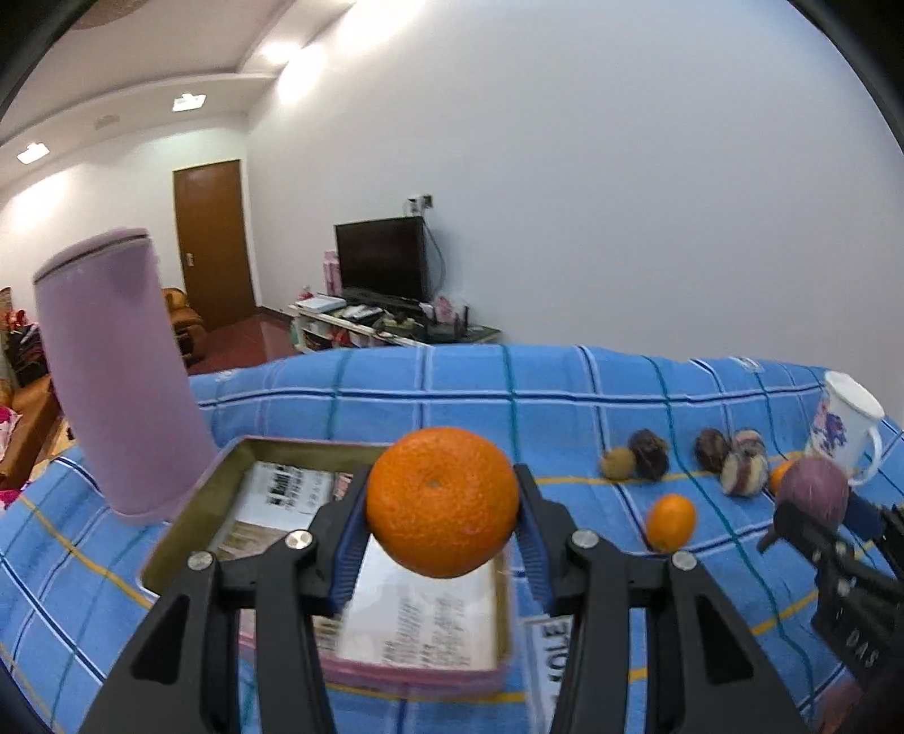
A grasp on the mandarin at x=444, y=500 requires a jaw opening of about 4.3 cm.
